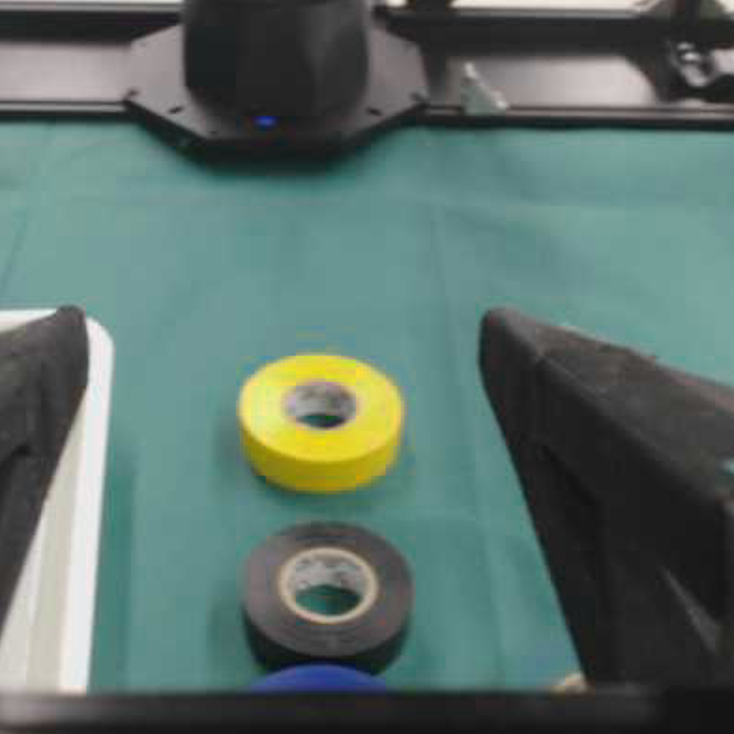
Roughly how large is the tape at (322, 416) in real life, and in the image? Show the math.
Actual size ~ 7.2 cm
Opposite edges: (240, 425), (401, 425)
Size in the image = 401 - 240 = 161 px
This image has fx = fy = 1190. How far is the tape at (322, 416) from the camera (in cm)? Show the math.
Depth = focal length * actual size / size in the image = 1190 * 7.2 / 161 = 53.2 cm
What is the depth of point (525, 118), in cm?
79.7
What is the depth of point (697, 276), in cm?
66.4
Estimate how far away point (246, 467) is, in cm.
53.4
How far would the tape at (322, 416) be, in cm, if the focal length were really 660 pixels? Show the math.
Depth = focal length * actual size / size in the image = 660 * 7.2 / 161 = 29.5 cm
